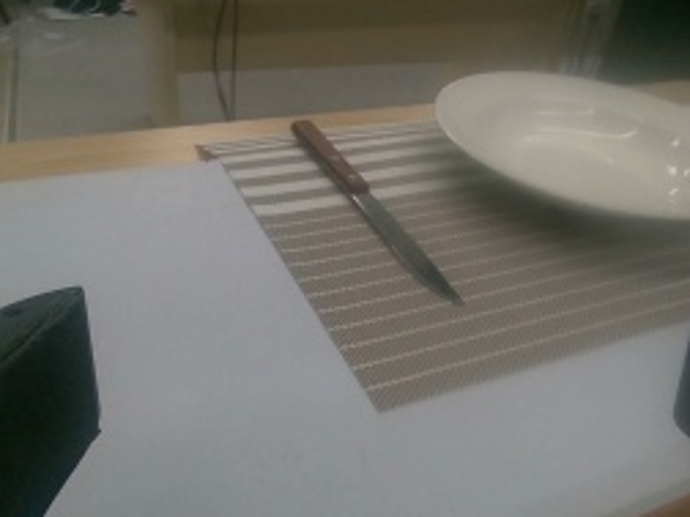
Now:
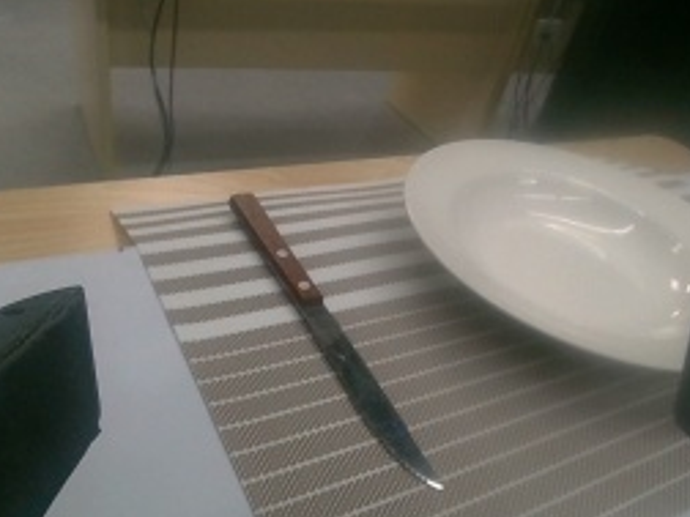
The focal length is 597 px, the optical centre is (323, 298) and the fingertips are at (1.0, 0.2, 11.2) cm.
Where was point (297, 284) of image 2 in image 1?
[348, 176]
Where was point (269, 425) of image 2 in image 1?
[327, 264]
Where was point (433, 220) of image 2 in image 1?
[461, 126]
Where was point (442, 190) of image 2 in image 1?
[468, 108]
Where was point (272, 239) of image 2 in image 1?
[328, 150]
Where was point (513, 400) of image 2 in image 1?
[530, 254]
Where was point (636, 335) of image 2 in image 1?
[636, 204]
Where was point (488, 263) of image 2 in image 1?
[509, 158]
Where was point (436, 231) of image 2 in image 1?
[463, 133]
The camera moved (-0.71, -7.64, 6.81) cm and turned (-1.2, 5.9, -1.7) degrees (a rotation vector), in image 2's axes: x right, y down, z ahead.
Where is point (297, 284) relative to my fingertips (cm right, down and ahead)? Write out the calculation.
Same point in image 1: (348, 176)
Lens distortion: small
Corrected for the turn = (348, 176) rotated by (1.2, -5.9, 1.7) degrees = (290, 163)
Disparity in y = 163 - 284 = -121 px
Pixels from centre = 163 - 298 = -135 px
Depth = (focal length * move down - pixels from centre * move ahead) / disparity = (597 * (-7.64) - (-135) * 6.81) / (-121) = (-4561.08 - (-919.35)) / (-121) = -3641.73 / (-121) = 30.1 cm
Right of the camera = (x - centre x) * depth / focal length = (297 - 323) * 30.1 / 597 = -1.3 cm
Down from the camera = (y - centre y) * depth / focal length = (284 - 298) * 30.1 / 597 = -0.7 cm
Offset = (right, down, depth) - fingertips = (-1.3, -0.7, 30.1) - (1.0, 0.2, 11.2) = (-2.3, -0.9, 18.9) cm
Would the fingertips close on that exact spot? no
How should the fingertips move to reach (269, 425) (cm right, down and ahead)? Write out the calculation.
Same point in image 1: (327, 264)
Lens distortion: small
Corrected for the turn = (327, 264) rotated by (1.2, -5.9, 1.7) degrees = (267, 250)
Disparity in y = 250 - 425 = -175 px
Pixels from centre = 250 - 298 = -48 px
Depth = (focal length * move down - pixels from centre * move ahead) / disparity = (597 * (-7.64) - (-48) * 6.81) / (-175) = (-4561.08 - (-326.88)) / (-175) = -4234.2 / (-175) = 24.2 cm
Right of the camera = (x - centre x) * depth / focal length = (269 - 323) * 24.2 / 597 = -2.2 cm
Down from the camera = (y - centre y) * depth / focal length = (425 - 298) * 24.2 / 597 = 5.1 cm
Offset = (right, down, depth) - fingertips = (-2.2, 5.1, 24.2) - (1.0, 0.2, 11.2) = (-3.2, 4.9, 13.0) cm
Would the fingertips close on that exact spot? no
